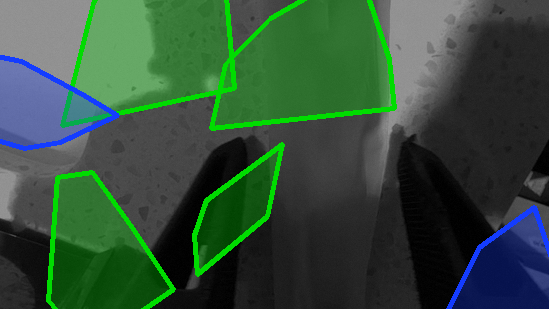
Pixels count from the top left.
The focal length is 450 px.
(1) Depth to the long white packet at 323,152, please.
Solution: Depth: 11.9 cm.
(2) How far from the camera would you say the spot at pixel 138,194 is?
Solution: 13.6 cm or so.
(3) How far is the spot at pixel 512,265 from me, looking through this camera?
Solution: It's about 9.0 cm away.
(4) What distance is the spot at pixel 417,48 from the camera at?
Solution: About 12.6 cm.
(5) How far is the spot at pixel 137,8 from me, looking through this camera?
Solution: 12.2 cm or so.
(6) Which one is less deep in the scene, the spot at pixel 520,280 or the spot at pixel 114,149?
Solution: The spot at pixel 520,280, by the look of it.
